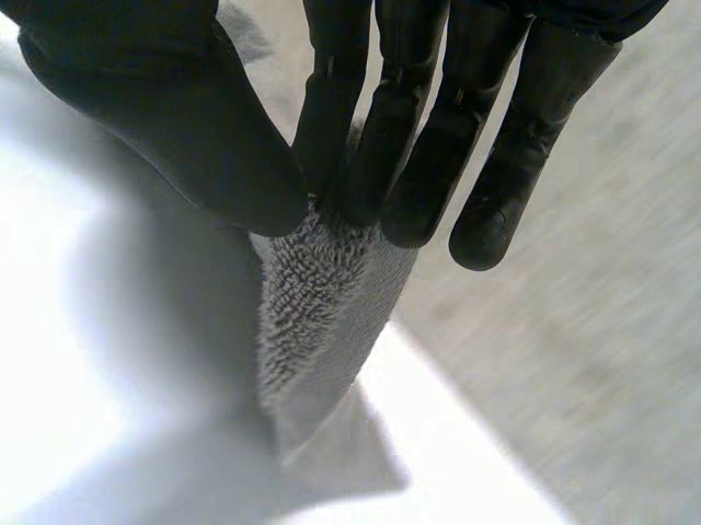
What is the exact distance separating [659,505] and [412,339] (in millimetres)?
339

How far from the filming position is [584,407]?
0.53 m

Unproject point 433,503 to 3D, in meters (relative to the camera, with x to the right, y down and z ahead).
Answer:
(0.093, 0.264, 0.460)

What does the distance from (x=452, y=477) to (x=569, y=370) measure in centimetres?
19.9

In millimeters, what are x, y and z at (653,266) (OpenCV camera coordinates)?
(358, 9, 500)

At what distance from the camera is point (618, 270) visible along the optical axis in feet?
1.70

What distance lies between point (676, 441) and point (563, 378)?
0.420 feet

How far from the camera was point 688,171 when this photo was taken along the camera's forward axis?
48.8 centimetres

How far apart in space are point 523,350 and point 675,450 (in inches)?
7.44

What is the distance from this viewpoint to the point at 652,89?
19.88 inches

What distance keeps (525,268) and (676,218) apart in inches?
6.82

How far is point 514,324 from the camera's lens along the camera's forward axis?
1.861 ft

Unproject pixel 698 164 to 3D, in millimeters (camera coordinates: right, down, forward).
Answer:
(399, -107, 484)

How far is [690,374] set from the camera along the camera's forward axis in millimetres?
479

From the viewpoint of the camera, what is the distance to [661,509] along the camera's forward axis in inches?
19.26

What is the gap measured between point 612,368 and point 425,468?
0.26 metres

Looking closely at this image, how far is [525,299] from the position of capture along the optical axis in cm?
56.3

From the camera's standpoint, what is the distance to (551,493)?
1.764ft
